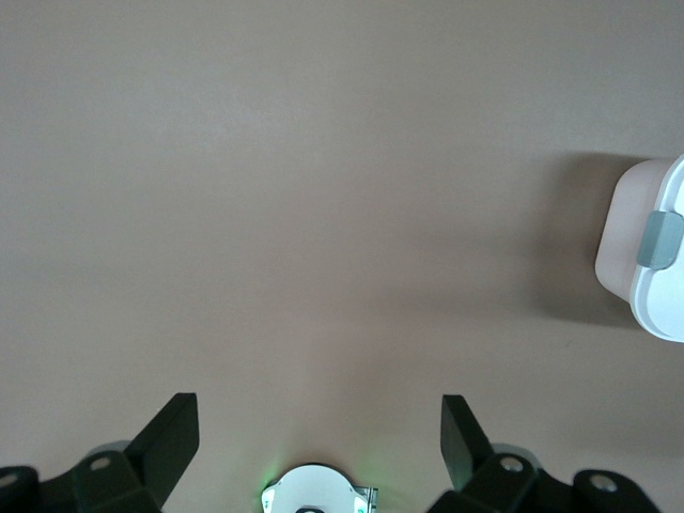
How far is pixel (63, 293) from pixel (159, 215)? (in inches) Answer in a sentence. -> My estimate is 8.5 inches.
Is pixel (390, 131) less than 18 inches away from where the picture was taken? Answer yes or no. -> No
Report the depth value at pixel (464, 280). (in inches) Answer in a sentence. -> It's about 25.4 inches away.
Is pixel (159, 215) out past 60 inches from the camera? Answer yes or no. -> No
